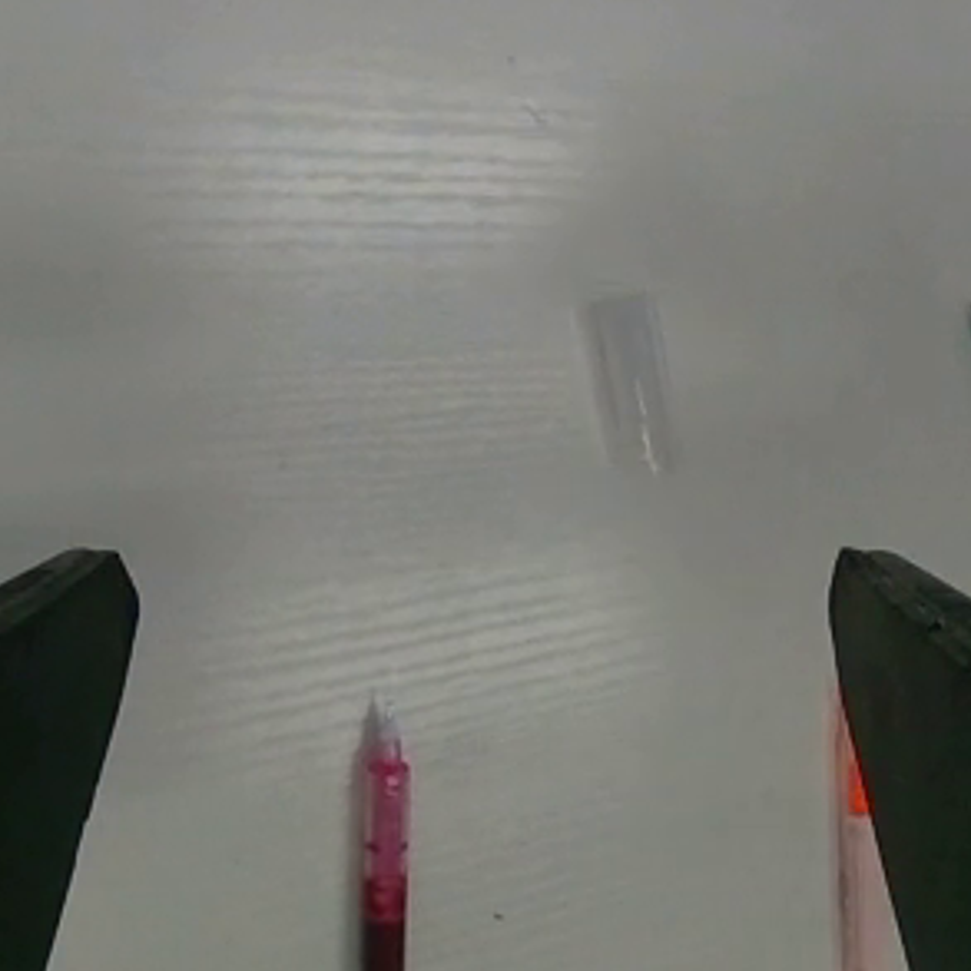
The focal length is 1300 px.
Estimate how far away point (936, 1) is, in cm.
32.2
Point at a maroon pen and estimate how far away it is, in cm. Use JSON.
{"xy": [379, 962], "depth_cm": 28.0}
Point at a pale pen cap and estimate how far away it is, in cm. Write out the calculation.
Location: (621, 386)
Endpoints: (614, 297), (648, 466)
Span in the image = sqrt((648 - 614)^2 + (466 - 297)^2) = 172 px
Physical span: about 4.0 cm
Depth = focal length * physical span / span in the image = 1300 * 4.0 / 172 = 30.2 cm
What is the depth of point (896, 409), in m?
0.330
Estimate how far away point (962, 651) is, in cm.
10.8
